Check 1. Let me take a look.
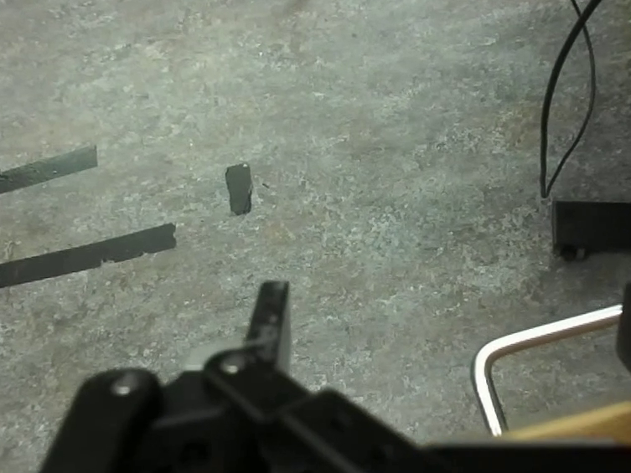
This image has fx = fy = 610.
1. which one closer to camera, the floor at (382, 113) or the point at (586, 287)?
point at (586, 287)
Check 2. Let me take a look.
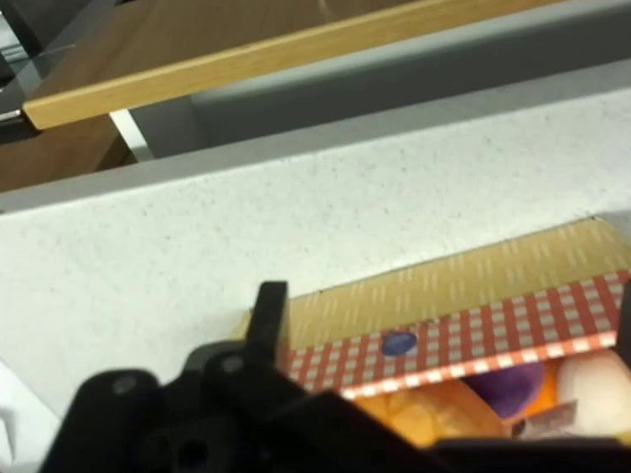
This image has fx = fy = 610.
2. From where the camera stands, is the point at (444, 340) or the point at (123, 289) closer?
point at (444, 340)
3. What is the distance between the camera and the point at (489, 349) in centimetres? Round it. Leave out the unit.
27
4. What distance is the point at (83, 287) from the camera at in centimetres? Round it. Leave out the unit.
40
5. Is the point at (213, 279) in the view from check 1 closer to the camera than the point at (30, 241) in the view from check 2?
No.
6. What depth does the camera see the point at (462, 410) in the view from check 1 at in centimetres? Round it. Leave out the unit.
94
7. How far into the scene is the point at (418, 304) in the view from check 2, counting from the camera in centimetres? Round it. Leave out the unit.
33
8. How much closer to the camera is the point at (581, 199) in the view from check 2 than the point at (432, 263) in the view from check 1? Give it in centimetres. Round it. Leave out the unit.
68
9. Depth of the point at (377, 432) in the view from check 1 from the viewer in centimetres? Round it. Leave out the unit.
9
